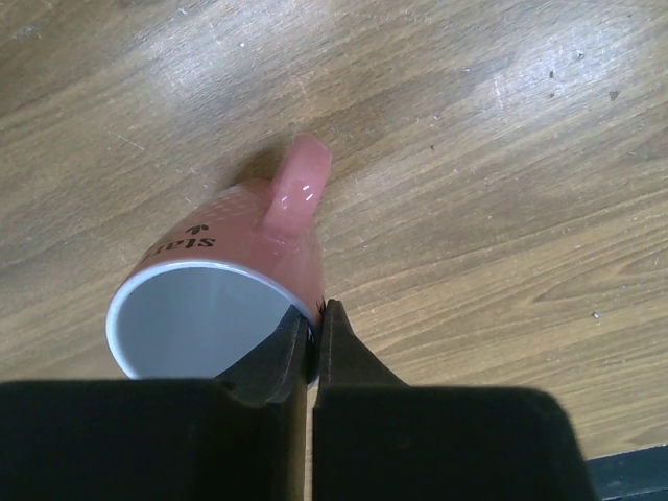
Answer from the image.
the point at (610, 425) farther than the point at (127, 440) by (millimeters) = 261
the point at (438, 363) farther than the point at (269, 387) by (millimeters) = 188
the point at (467, 353) farther than the point at (132, 23) by (millimeters) = 98
the point at (427, 353) depth value (millimeters) = 254
dist the point at (269, 387) to the point at (132, 23) (millimeters) = 155
